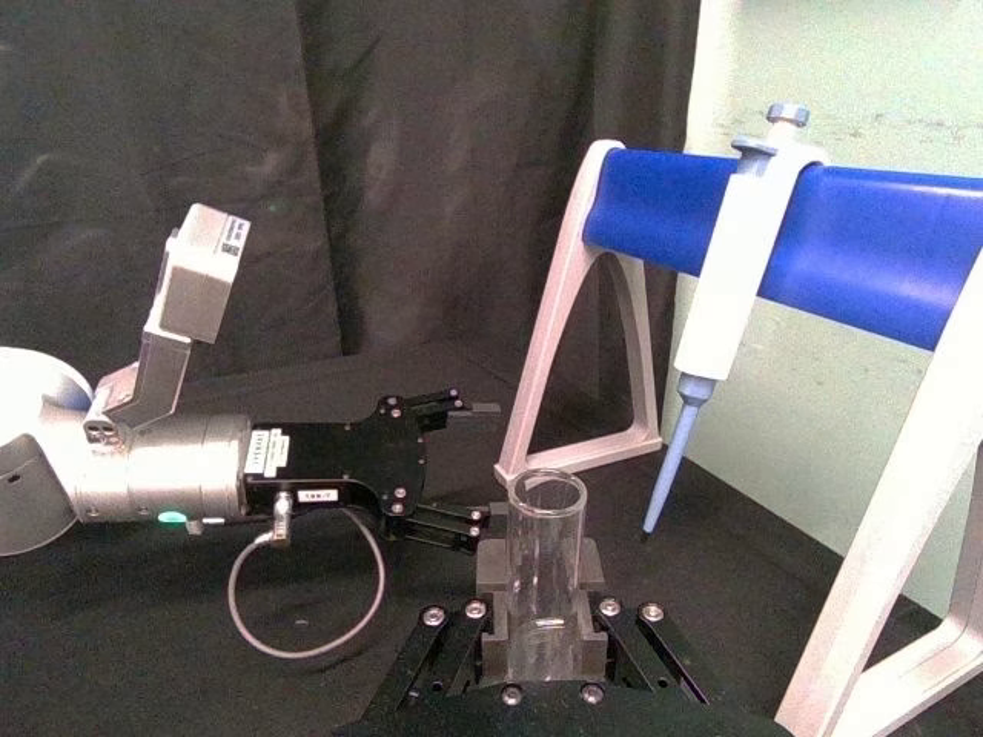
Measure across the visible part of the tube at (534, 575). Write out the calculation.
Physical span ≈ 1.6 cm
Edge pixels: (509, 574), (578, 577)
Span in the image = √((578 − 509)² + (577 − 574)²) = 69 px
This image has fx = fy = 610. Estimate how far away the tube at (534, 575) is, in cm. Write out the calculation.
Distance from the camera = focal length × physical span ÷ span in the image = 610 × 1.6 ÷ 69 = 14.1 cm
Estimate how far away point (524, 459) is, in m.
0.522
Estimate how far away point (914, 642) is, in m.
0.357
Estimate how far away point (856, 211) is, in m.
0.274
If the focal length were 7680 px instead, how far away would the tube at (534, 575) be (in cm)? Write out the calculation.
Distance from the camera = focal length × physical span ÷ span in the image = 7680 × 1.6 ÷ 69 = 178.1 cm
